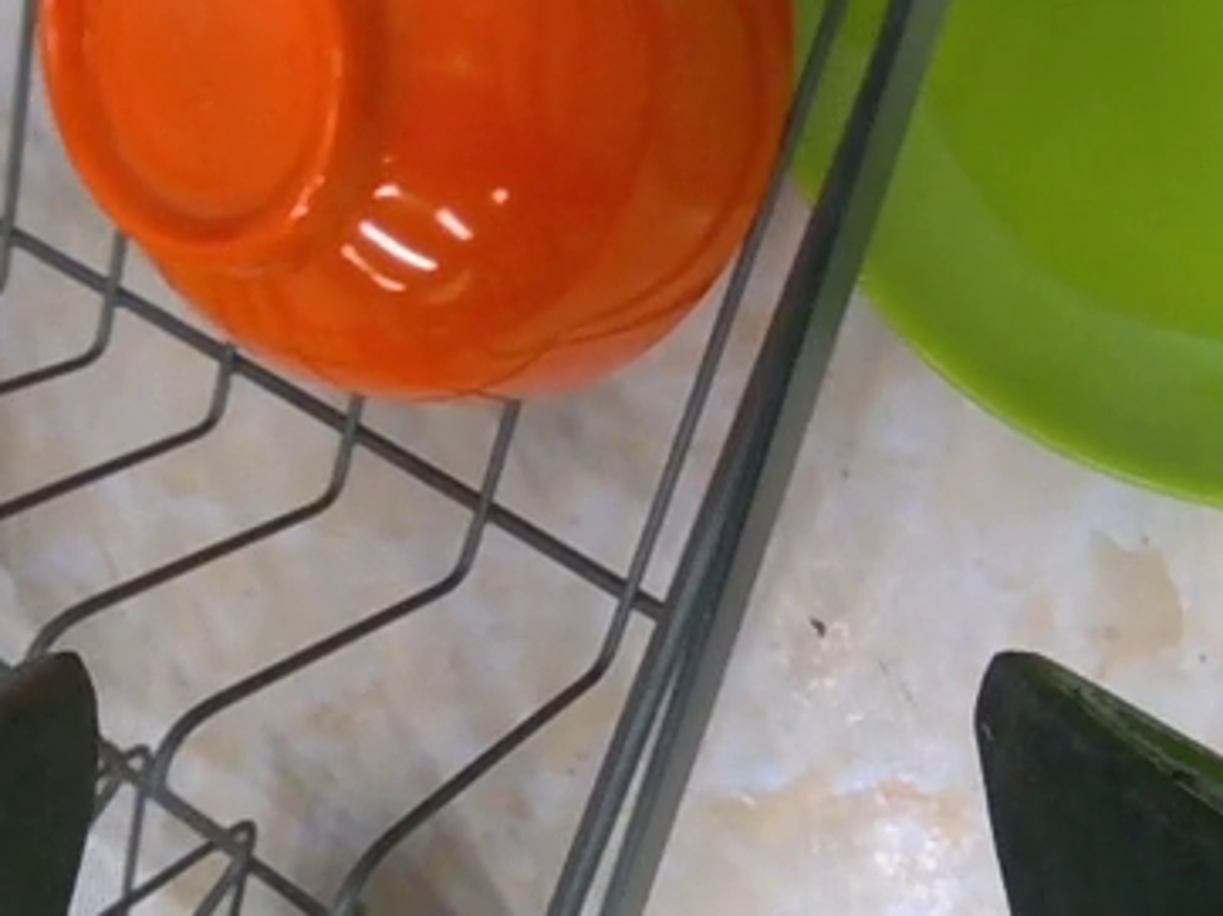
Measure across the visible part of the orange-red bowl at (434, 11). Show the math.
Physical span ≈ 10.0 cm
Edges: (42, 28), (792, 28)
Span in pixels = 792 − 42 = 750 px
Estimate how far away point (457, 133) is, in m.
0.178
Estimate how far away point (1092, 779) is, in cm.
11.8
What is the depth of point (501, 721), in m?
0.297
